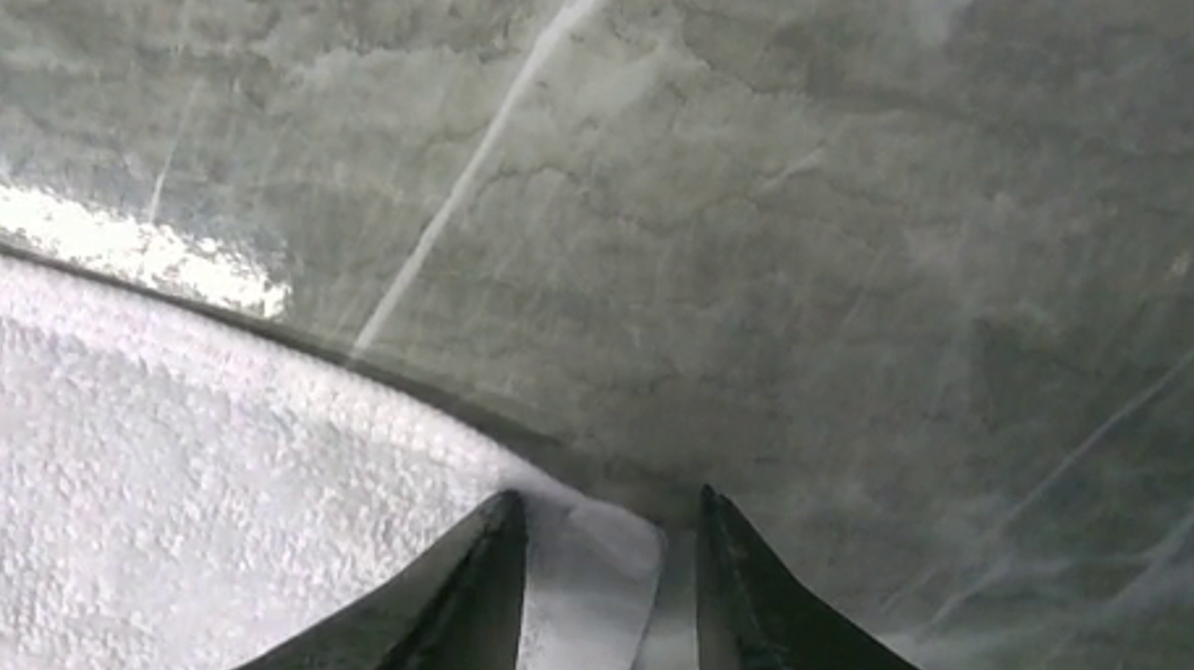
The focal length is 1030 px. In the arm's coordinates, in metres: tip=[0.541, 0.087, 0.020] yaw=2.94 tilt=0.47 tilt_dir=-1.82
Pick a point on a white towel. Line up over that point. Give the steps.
White towel: pixel (74, 493)
Where the gripper would land: (607, 510)
Error right in the image ≈ -0.077 m
Error up in the image ≈ 0.004 m
Image right, in the arm's axes = (cos(yaw), sin(yaw)) = (cos(2.94), sin(2.94)) = (-0.980, 0.200)
Image up, in the arm's axes = (-sin(yaw), cos(yaw)) = (-0.200, -0.980)
Move = error right × image right + error up × image up = -0.077 × (-0.980, 0.200) + 0.004 × (-0.200, -0.980) = (0.075, -0.019) m
Goal = tip + move = (0.541, 0.087) + (0.075, -0.019) = (0.616, 0.068) m
Length of the move = √(0.075² + (-0.019)²) = 0.077 m
Lined up before the move (within 0.02 m)? 0.077 ≥ 0.02, so no
